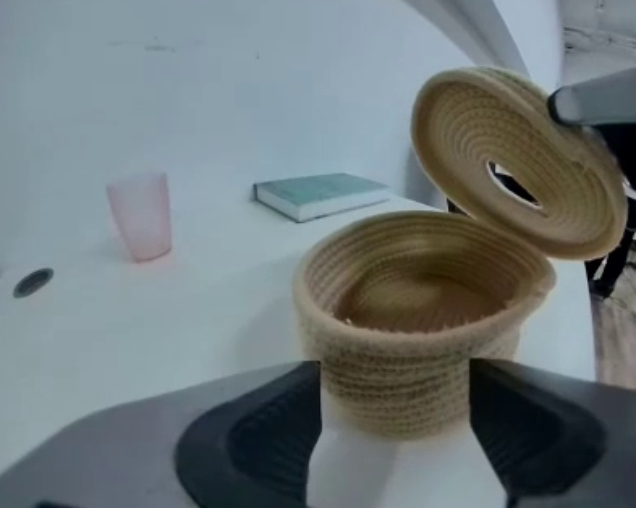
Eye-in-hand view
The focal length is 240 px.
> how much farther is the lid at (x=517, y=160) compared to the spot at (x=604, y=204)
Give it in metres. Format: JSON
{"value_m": 0.047}
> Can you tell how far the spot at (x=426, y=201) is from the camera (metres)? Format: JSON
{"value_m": 1.008}
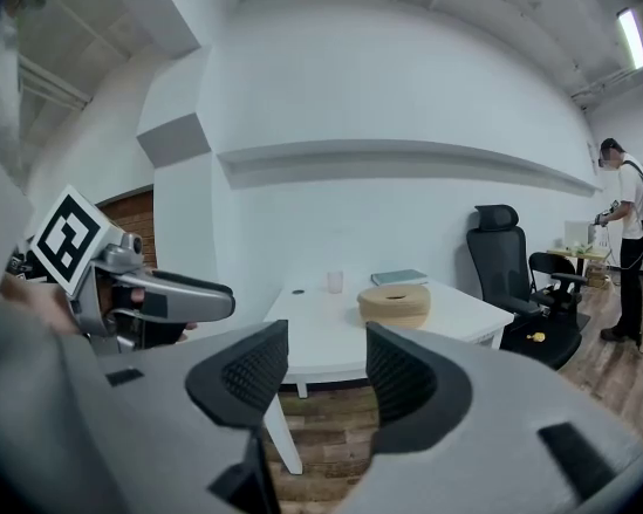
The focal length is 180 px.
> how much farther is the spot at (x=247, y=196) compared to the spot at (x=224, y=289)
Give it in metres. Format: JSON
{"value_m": 0.766}
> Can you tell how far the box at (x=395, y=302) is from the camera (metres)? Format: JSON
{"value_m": 0.462}
